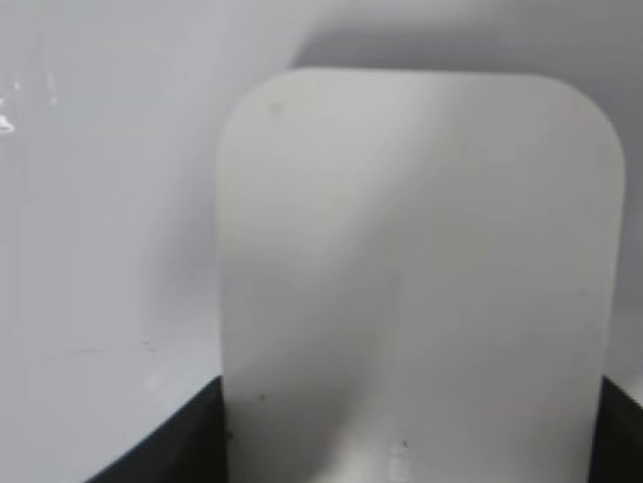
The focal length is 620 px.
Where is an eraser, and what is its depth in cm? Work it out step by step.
Pixel: (413, 331)
Edge pixels: (223, 339), (606, 339)
Apparent size = 606 − 223 = 383 px
True size ≈ 6.1 cm
Distance from the camera = focal length × true size ÷ apparent size = 620 × 6.1 ÷ 383 = 9.9 cm
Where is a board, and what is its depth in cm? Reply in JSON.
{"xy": [103, 229], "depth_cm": 12.9}
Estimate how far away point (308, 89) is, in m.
0.09
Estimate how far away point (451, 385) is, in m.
0.10
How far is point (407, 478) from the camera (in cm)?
10.4
